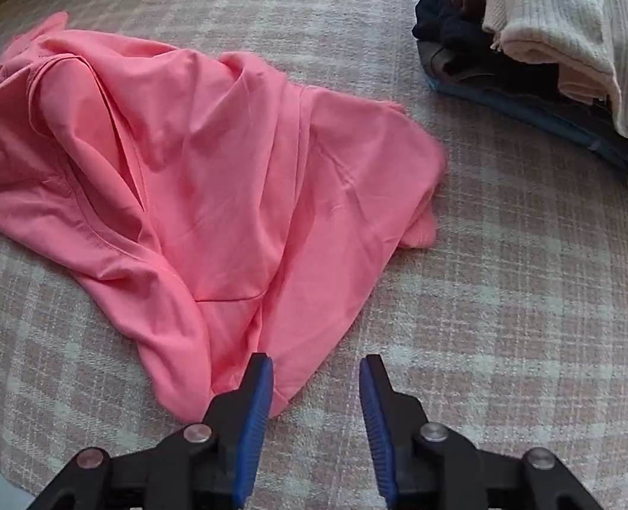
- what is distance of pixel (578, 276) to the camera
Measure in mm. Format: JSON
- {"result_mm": 188}
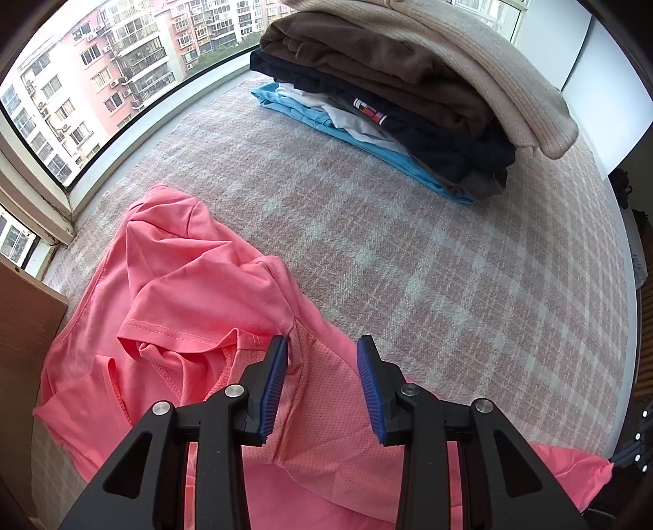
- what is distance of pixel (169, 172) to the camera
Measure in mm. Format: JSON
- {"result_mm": 189}
